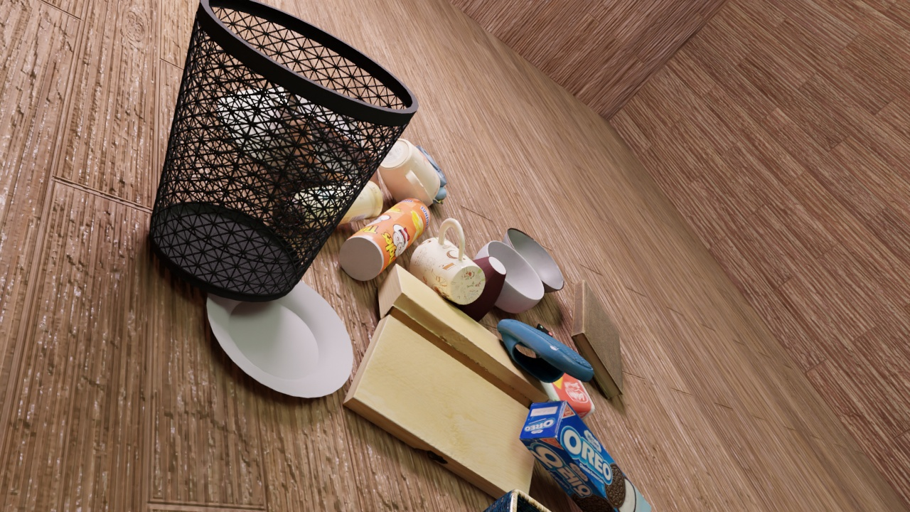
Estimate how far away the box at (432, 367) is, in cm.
82.0
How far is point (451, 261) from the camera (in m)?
0.893
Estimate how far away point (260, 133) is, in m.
0.933
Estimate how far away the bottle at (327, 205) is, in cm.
89.0
